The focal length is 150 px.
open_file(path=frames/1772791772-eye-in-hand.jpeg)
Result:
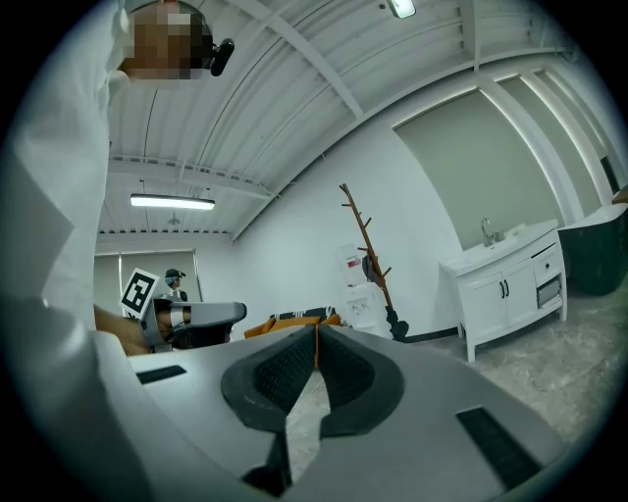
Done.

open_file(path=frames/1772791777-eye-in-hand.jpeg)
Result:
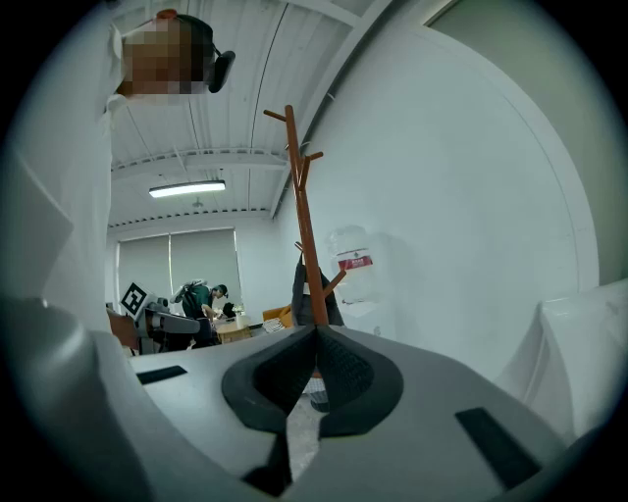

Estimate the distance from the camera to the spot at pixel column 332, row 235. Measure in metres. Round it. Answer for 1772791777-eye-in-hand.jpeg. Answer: Somewhere near 0.9 meters.
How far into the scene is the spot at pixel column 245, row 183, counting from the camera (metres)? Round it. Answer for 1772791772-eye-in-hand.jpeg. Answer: I'd estimate 2.2 meters.
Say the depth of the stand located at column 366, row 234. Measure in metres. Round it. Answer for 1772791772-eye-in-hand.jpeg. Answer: That's 1.1 meters.
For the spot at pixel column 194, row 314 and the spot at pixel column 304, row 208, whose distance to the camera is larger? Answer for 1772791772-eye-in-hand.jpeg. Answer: Probably the spot at pixel column 304, row 208.
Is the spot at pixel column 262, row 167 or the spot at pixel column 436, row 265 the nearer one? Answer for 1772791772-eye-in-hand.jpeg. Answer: It looks like the spot at pixel column 436, row 265 is nearer.
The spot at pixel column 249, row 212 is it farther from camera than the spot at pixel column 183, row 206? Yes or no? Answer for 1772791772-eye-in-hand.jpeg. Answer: Yes.
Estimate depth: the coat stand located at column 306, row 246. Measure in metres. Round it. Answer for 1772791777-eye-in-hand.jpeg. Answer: Roughly 0.4 meters.
